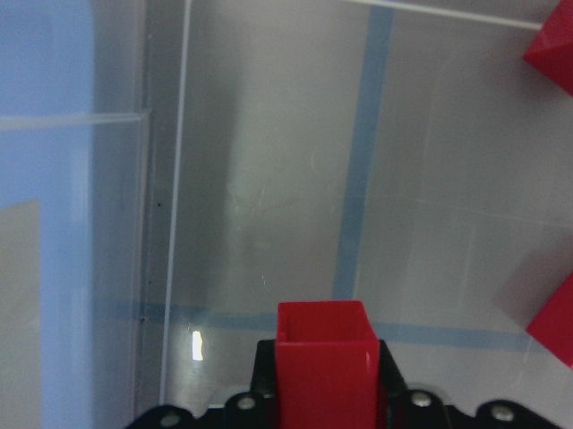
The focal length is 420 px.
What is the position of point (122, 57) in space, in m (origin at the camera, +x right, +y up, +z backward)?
(-0.063, 0.061, -0.158)

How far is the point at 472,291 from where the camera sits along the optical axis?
0.20 metres

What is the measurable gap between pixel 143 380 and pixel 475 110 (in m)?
0.20

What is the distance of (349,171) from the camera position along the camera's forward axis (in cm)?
18.2

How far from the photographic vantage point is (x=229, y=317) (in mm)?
196

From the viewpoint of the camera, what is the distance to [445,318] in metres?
0.20

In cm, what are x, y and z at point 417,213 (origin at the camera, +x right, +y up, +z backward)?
(5.8, 0.1, -18.7)

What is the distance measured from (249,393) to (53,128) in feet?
0.34

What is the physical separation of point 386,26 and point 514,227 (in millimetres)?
106

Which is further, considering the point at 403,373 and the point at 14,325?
the point at 403,373

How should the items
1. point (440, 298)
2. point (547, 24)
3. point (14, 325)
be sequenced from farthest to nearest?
point (440, 298) > point (547, 24) > point (14, 325)

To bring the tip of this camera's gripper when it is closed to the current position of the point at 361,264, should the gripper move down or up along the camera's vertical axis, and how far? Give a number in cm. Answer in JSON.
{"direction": "up", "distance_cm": 3.5}

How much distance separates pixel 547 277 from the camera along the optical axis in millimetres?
195

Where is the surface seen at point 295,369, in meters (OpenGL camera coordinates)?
(0.002, -0.045, -0.121)

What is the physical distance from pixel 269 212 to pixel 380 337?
0.08m

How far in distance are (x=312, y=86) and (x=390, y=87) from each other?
33mm

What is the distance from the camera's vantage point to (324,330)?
0.470ft

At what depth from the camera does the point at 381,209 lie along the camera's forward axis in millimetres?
186

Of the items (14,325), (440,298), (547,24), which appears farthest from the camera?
(440,298)

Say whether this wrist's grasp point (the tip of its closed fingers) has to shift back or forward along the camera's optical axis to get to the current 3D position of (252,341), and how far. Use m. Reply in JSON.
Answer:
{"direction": "forward", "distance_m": 0.039}

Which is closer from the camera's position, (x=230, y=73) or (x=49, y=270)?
(x=49, y=270)

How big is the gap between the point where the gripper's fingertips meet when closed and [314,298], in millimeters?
39

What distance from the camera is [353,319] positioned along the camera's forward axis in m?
0.14

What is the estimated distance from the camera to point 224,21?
6.54 inches

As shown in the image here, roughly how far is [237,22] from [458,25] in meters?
0.09

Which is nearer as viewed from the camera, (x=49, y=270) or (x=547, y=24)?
(x=49, y=270)

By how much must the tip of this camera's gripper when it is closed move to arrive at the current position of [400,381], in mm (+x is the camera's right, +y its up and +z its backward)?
(21, 8, 35)
